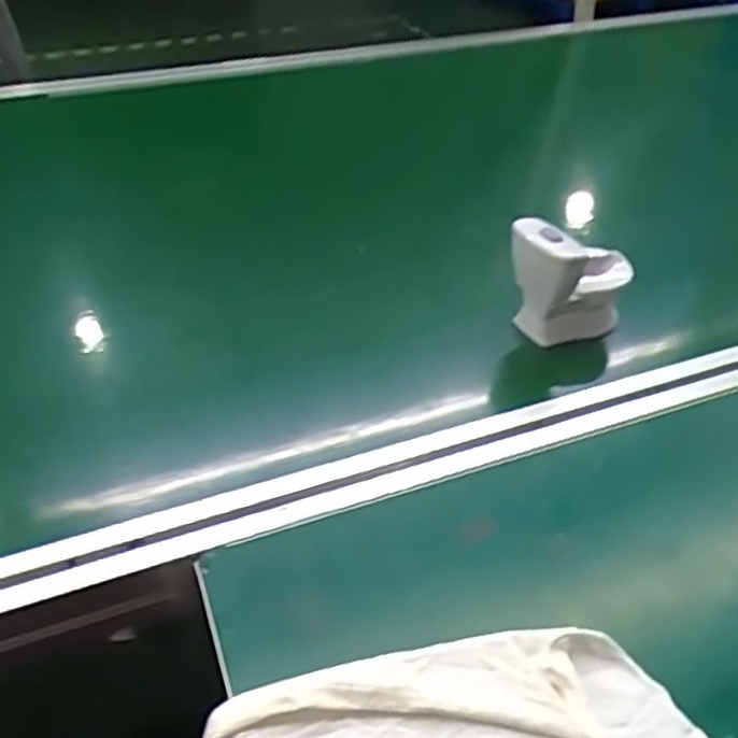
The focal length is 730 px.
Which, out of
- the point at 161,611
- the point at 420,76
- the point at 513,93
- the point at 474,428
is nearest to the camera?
the point at 161,611

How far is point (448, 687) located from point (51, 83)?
0.92 meters

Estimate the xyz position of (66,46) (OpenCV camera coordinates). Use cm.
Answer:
(-89.4, -95.1, 216.9)

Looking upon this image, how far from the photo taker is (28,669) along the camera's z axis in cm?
77.6

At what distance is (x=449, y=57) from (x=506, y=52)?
0.11m

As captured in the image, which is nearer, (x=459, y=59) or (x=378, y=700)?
(x=378, y=700)

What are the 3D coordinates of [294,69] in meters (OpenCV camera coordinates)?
(-0.103, -0.413, 1.013)

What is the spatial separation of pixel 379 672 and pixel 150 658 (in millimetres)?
512

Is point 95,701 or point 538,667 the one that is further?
point 95,701

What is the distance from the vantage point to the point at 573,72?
1.31 m

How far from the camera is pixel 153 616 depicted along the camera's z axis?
1.497 feet

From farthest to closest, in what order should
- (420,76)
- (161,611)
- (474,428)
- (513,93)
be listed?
(513,93) → (420,76) → (474,428) → (161,611)

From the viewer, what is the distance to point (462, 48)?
1.13 m

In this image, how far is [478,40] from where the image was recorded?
1153 millimetres

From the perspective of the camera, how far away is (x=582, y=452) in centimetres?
53.1

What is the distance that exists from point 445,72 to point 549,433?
839 millimetres

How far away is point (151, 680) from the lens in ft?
2.65

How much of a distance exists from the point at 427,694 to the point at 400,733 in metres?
0.02

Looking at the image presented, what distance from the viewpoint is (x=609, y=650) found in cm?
39.2

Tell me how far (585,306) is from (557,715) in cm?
32.1

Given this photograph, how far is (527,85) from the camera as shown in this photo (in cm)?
125.7

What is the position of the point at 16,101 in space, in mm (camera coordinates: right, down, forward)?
(-462, -350, 963)

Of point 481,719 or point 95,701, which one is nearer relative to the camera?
point 481,719
